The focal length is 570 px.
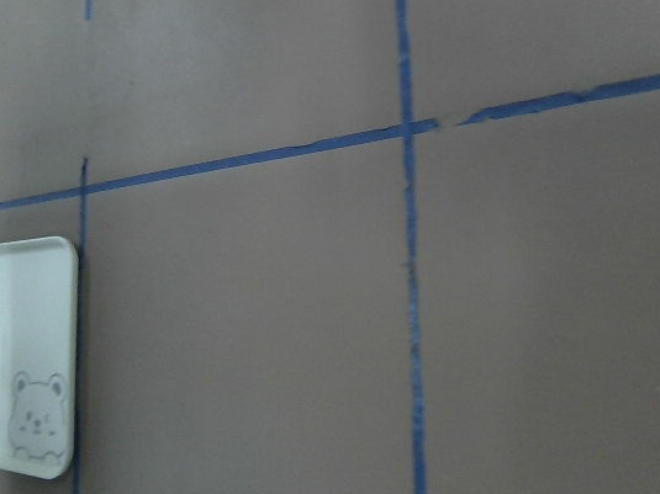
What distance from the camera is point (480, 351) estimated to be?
416 mm

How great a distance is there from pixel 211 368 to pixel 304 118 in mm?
249

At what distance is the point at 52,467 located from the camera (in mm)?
645

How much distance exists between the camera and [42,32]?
0.72 metres

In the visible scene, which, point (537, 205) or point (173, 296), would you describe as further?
point (173, 296)

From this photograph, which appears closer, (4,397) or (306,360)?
(306,360)

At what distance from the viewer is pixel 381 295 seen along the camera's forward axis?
0.46 m

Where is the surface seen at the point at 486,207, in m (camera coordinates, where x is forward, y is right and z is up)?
(0.419, 0.116, 0.029)

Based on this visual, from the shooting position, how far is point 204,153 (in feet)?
1.85

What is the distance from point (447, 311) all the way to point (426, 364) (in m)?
0.04

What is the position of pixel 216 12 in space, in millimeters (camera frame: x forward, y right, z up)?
(570, -115, 237)

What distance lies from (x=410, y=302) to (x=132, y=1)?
0.47 m

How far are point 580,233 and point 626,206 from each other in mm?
33

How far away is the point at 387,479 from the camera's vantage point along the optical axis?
446 millimetres

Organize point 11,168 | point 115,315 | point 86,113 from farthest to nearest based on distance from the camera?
point 11,168 > point 86,113 > point 115,315

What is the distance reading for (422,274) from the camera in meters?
0.44

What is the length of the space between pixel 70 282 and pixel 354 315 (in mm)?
357

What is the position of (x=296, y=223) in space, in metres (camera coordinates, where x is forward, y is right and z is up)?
(0.504, -0.029, 0.021)

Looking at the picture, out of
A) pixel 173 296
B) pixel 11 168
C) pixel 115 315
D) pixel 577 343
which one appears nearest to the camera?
pixel 577 343

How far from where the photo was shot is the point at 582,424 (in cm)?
37.8

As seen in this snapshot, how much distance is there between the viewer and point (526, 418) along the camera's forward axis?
397mm

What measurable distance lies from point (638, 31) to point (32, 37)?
27.59 inches

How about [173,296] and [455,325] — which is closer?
[455,325]
